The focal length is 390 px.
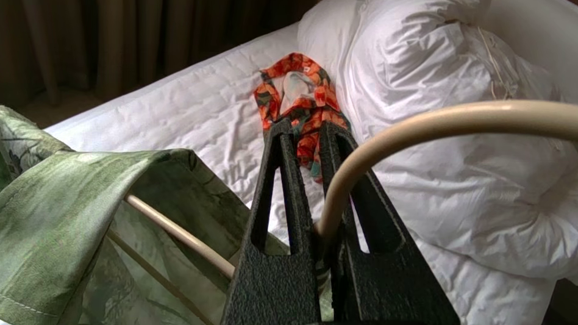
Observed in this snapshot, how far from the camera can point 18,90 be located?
1751mm

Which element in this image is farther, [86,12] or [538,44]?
[86,12]

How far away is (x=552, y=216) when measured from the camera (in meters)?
1.04

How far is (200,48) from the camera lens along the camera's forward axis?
211.3cm

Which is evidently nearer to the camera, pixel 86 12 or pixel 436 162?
pixel 436 162

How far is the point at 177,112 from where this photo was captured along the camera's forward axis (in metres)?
1.08

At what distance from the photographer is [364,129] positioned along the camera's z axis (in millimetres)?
1036

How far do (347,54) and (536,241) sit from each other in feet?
2.33

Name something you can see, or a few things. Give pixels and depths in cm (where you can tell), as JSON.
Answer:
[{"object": "puffy white duvet", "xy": [448, 73], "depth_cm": 96.3}, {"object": "folded collar cloth", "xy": [52, 214]}]

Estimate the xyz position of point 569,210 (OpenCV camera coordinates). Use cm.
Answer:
(75.4, 12.9, 107.2)

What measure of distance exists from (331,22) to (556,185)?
79.9 cm

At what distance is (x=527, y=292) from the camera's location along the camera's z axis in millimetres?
1039

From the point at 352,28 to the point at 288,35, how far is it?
30.5 cm

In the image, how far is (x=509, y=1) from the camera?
3.909ft

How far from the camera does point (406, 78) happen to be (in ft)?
3.23

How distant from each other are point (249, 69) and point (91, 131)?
0.52m

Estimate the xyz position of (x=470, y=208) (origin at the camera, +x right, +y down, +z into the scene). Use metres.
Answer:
(0.438, 0.110, 0.959)
